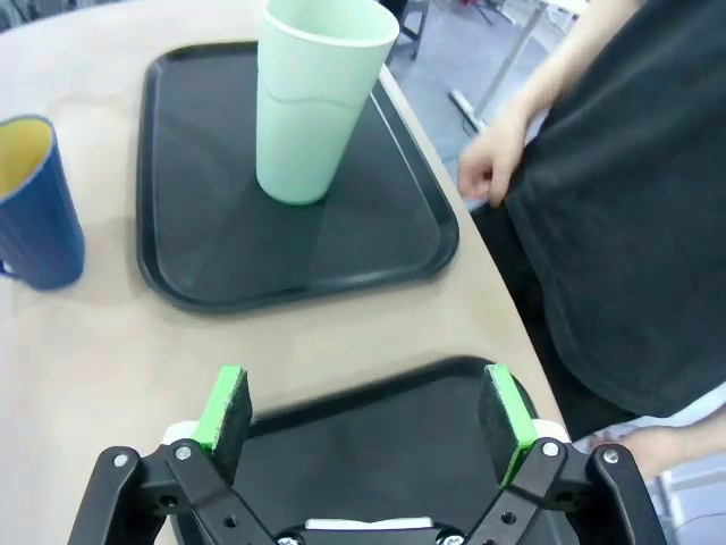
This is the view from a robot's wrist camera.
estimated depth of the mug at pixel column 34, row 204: 0.173 metres.
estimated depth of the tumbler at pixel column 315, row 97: 0.236 metres.
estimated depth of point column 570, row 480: 0.090 metres.
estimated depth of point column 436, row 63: 2.253 metres.
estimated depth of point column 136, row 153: 0.324 metres.
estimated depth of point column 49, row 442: 0.199 metres.
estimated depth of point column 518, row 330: 0.339 metres.
